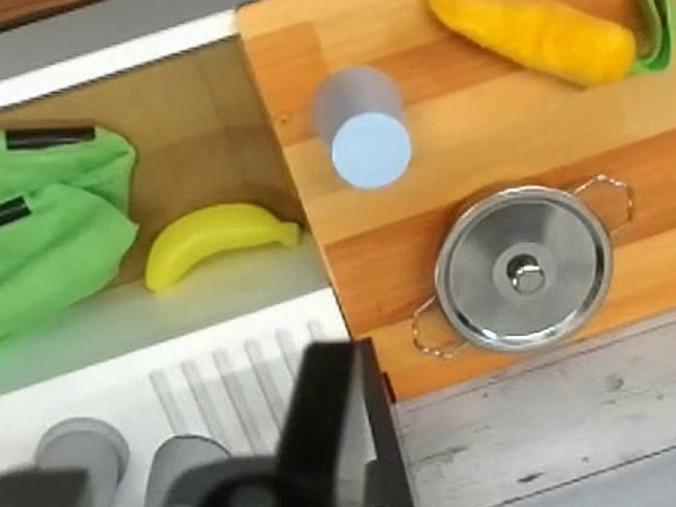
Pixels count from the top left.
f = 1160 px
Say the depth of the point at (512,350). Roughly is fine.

Roughly 66 cm.

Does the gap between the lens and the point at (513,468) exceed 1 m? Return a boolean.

False

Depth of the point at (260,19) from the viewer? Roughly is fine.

About 60 cm.

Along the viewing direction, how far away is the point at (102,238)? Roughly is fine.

About 69 cm from the camera.

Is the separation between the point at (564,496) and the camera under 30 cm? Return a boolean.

False

